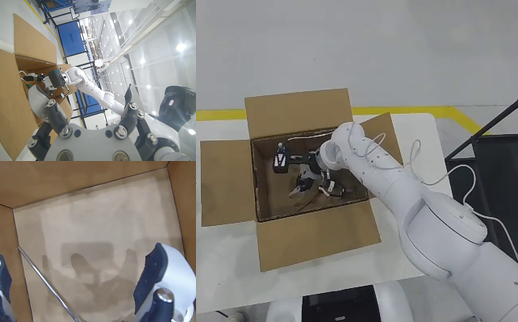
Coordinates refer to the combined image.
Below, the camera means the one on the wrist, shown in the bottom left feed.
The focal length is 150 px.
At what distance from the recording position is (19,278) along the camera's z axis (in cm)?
20.6

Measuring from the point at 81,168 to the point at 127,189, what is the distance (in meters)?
0.07

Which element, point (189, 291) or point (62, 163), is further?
point (62, 163)

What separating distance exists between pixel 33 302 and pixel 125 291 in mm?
135

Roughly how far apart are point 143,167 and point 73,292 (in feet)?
0.59

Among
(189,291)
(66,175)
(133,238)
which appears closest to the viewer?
(189,291)

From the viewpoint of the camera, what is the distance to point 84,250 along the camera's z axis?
20.4 centimetres

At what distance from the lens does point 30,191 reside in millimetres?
180

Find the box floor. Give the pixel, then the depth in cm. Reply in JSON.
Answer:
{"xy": [104, 219], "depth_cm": 20.1}

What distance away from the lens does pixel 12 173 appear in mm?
137

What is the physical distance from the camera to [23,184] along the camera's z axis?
161 millimetres

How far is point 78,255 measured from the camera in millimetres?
205

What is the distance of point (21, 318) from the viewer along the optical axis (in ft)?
0.64

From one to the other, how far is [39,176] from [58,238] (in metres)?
0.09

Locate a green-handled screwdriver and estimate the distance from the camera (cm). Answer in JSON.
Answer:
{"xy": [50, 288], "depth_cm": 20.7}

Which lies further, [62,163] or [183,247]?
[183,247]

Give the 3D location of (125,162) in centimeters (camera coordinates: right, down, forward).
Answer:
(2.9, -8.4, 16.4)

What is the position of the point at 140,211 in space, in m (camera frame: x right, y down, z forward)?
(0.053, -0.038, 0.197)

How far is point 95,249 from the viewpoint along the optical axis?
20.3cm
